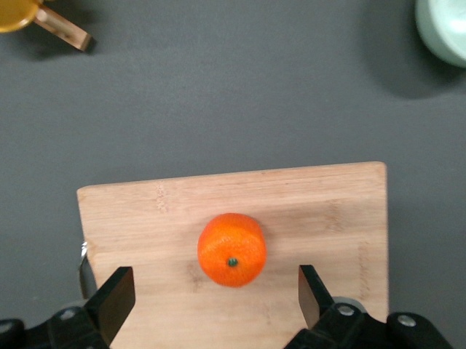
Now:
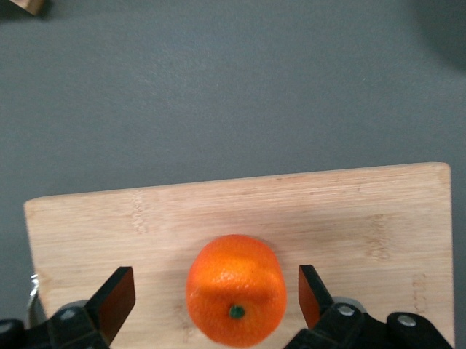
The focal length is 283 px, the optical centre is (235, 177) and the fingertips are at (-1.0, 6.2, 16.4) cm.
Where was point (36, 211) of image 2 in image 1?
[85, 196]
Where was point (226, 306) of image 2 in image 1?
[225, 259]
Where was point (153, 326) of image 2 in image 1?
[172, 280]
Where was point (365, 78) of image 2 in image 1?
[327, 99]
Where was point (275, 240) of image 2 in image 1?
[260, 217]
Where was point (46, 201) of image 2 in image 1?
[92, 189]
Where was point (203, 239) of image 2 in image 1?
[208, 216]
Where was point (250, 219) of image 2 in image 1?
[242, 202]
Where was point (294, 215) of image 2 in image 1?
[274, 199]
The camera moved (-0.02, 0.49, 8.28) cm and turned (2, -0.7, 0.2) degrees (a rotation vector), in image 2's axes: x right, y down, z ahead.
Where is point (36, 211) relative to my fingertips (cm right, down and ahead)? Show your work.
In image 1: (85, 196)
Lens distortion: small
With the camera's turn undone = (85, 196) rotated by (-2, 0.7, -0.2) degrees = (89, 206)
Disparity in x = 89 - 36 = 53 px
Pixels from centre = 89 - 235 = -146 px
Depth = (focal length × move right - pixels from centre × move ahead) / disparity = (283 × (-0.02) - (-146) × 8.28) / 53 = (-5.66 - (-1208.88)) / 53 = 1203.22 / 53 = 22.7 cm
Right of the camera ≈ -16.2 cm
Down from the camera ≈ 2.7 cm
From the fingertips = (right, down, depth) - fingertips = (-16.2, 2.7, 22.7) - (-1.0, 6.2, 16.4) = (-15.2, -3.5, 6.3) cm
Between the fingers? no
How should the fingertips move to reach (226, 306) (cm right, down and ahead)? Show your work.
In image 1: (225, 259)
Lens distortion: small
With the camera's turn undone = (225, 259) rotated by (-2, 0.7, -0.2) degrees = (229, 270)
Disparity in y = 270 - 306 = -36 px
Pixels from centre = 270 - 177 = 93 px
Depth = (focal length × move down - pixels from centre × move ahead) / disparity = (283 × 0.49 - 93 × 8.28) / (-36) = (138.67 - 770.04) / (-36) = -631.37 / (-36) = 17.5 cm
Right of the camera = (x - centre x) × depth / focal length = (226 - 235) × 17.5 / 283 = -0.6 cm
Down from the camera = (y - centre y) × depth / focal length = (306 - 177) × 17.5 / 283 = 8.0 cm
From the fingertips = (right, down, depth) - fingertips = (-0.6, 8.0, 17.5) - (-1.0, 6.2, 16.4) = (0.4, 1.8, 1.1) cm
Between the fingers? no
